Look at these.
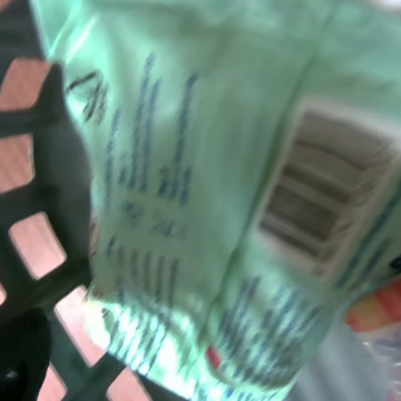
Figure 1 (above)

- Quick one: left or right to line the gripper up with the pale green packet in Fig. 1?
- Right.
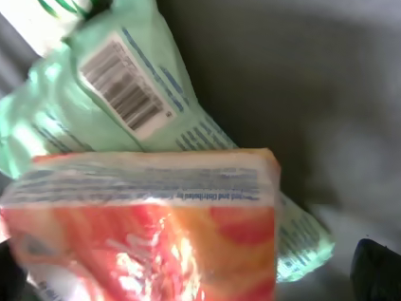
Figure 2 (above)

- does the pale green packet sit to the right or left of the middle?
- Left.
